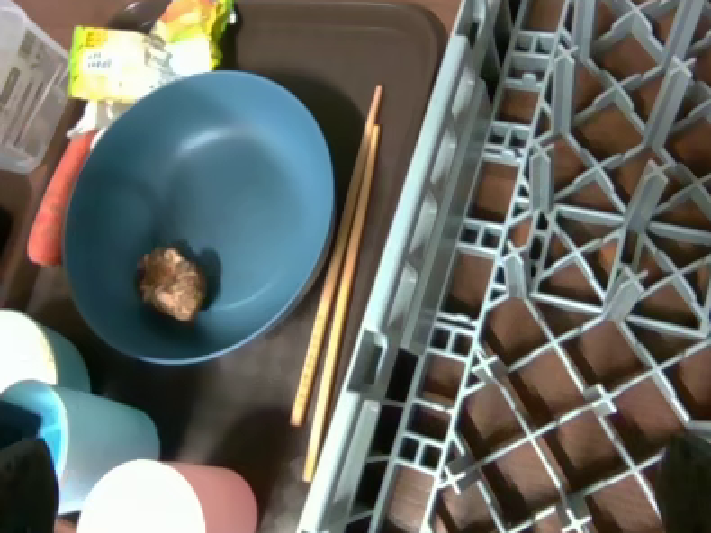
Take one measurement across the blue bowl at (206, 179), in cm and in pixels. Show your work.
Actual size ≈ 19.9 cm
Opposite edges: (198, 76), (198, 361)
Size in pixels = 361 − 76 = 285 px
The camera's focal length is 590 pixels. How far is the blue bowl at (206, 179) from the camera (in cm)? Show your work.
Depth = focal length × actual size / size in pixels = 590 × 19.9 / 285 = 41.2 cm
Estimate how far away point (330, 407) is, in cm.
37.3
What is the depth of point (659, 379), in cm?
30.7
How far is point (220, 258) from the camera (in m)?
0.42
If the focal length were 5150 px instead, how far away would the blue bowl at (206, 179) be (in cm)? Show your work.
Depth = focal length × actual size / size in pixels = 5150 × 19.9 / 285 = 359.6 cm
